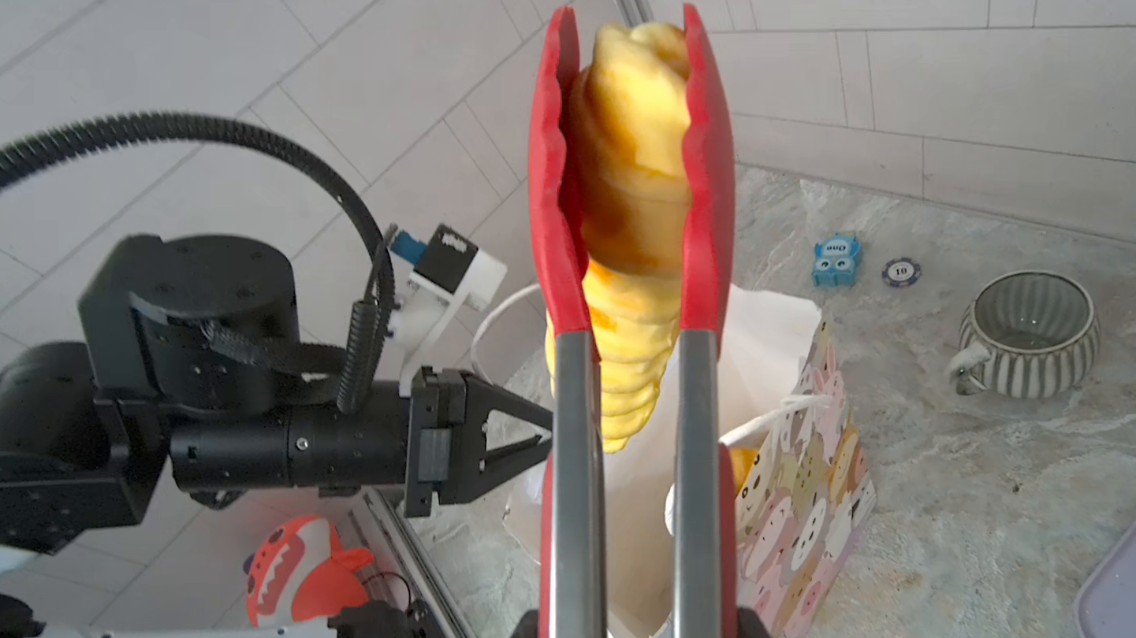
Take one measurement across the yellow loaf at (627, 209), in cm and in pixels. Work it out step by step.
Physical size ≈ 11.1 cm
Opposite edges: (625, 29), (631, 436)
Size in pixels = √((631 - 625)² + (436 - 29)²) = 407 px
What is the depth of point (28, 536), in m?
0.240
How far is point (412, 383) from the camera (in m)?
0.293
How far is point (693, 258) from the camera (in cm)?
10.8
